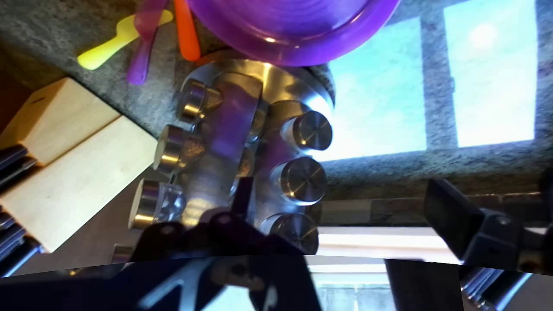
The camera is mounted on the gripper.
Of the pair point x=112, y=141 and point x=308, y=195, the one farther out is point x=112, y=141.
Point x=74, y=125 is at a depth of 17.6 inches.
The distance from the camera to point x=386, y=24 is 11.2 inches.
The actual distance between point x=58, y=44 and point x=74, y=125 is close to 4.3 inches.
